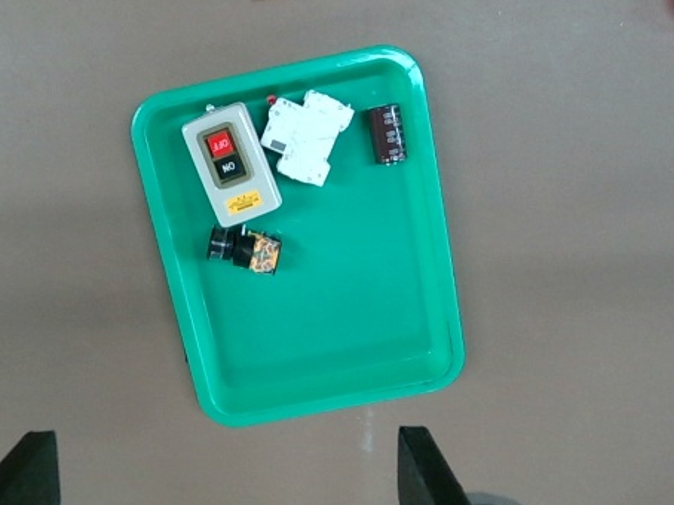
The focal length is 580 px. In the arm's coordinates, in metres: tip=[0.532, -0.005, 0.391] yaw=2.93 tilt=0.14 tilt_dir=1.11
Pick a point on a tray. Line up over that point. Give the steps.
Tray: pixel (354, 326)
Where the gripper would land: (269, 204)
Offset right in the picture ≈ 0.082 m
Offset up in the picture ≈ -0.134 m
Picture right, in the arm's axes = (cos(yaw), sin(yaw)) = (cos(2.93), sin(2.93)) = (-0.978, 0.210)
Picture up, in the arm's axes = (-sin(yaw), cos(yaw)) = (-0.210, -0.978)
Move = offset right · picture right + offset up · picture up = 0.082 · (-0.978, 0.210) + (-0.134) · (-0.210, -0.978) = (-0.052, 0.148) m
New position = tip + move = (0.532, -0.005) + (-0.052, 0.148) = (0.480, 0.143) m
Distance to move = √((-0.052)² + 0.148²) = 0.157 m
Already lined up (within 0.02 m)? 0.157 ≥ 0.02, so no
